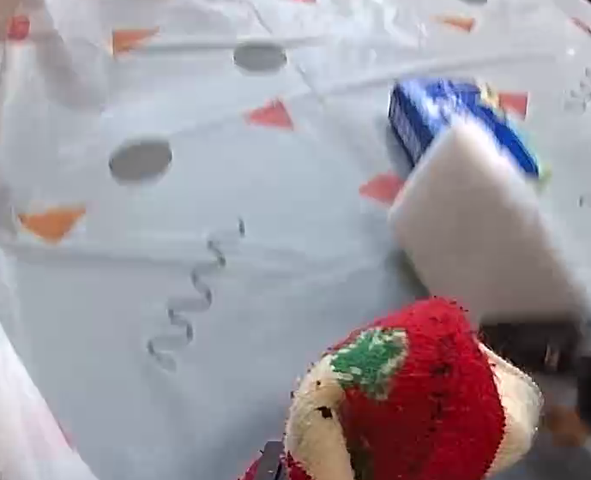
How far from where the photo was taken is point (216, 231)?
0.712ft

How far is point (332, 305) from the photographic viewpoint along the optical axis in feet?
0.642

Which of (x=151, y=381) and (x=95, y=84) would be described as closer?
(x=151, y=381)

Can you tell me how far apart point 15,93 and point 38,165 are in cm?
5.0

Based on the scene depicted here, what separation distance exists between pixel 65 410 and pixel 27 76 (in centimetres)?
18.6

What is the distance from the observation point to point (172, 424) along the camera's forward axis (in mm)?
163

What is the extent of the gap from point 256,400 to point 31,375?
84 millimetres

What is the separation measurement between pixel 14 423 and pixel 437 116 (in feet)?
0.691

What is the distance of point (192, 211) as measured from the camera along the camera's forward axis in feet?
0.735

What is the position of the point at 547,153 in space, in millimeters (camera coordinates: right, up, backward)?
(136, 52, -264)

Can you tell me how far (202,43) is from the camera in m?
0.302

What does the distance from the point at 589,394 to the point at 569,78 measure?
30.3 cm

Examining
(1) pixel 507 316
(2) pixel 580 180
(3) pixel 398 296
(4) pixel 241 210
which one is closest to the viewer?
(1) pixel 507 316

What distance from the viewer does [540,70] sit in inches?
12.57

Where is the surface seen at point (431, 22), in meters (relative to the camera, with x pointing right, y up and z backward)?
(0.091, 0.157, -0.344)

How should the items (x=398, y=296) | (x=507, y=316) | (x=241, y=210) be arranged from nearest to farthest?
(x=507, y=316), (x=398, y=296), (x=241, y=210)

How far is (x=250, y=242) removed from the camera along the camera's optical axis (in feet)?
0.703

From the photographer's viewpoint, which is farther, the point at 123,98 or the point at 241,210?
the point at 123,98

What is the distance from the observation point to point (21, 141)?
0.236m

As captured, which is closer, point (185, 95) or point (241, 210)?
point (241, 210)

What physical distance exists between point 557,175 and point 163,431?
226 mm

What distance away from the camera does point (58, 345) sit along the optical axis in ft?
0.589

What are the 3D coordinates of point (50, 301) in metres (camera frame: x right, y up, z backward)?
(-0.097, -0.021, -0.191)
